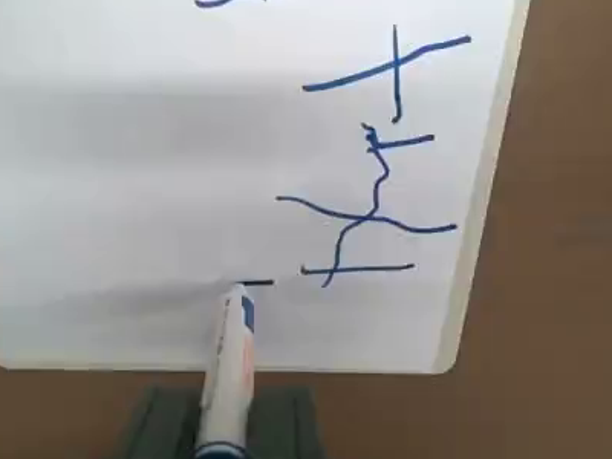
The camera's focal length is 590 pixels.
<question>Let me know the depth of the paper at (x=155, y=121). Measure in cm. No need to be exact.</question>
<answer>I'd say 24 cm.</answer>
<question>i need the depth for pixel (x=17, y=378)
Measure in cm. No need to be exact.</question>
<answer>Looks like 27 cm.</answer>
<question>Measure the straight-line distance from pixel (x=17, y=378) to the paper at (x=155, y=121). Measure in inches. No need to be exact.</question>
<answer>The distance is about 6 in.</answer>
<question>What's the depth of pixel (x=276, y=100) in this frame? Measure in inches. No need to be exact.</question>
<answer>That's 9 in.</answer>
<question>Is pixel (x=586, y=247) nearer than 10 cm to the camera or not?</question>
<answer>No</answer>
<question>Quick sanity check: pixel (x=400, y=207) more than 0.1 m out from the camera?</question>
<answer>Yes</answer>
